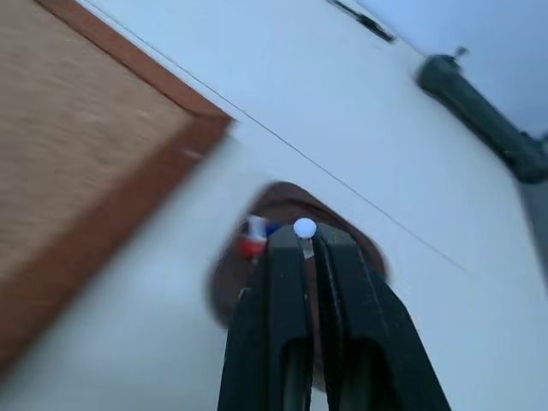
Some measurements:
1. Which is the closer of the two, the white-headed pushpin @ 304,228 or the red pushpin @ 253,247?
the white-headed pushpin
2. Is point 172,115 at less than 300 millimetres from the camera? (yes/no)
yes
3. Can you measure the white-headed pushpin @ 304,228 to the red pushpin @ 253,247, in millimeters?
73 millimetres
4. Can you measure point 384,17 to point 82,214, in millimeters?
552 millimetres
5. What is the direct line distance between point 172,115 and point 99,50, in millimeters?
52 millimetres
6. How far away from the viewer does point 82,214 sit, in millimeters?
127 millimetres
